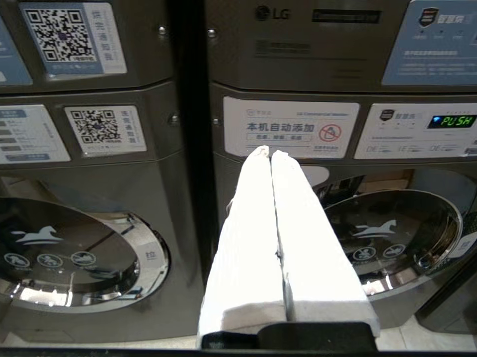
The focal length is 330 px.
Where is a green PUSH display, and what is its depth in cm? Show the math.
Position in the image: (451, 121)
Opposite edges: (429, 122), (474, 121)
Size in pixels = sqrt((474 - 429)^2 + (122 - 121)^2) = 45 px
True size: about 6.8 cm
Depth = focal length * true size / size in pixels = 330 * 6.8 / 45 = 49.9 cm
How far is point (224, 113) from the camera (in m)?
0.471
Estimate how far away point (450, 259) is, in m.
0.797
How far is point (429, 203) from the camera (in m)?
0.643
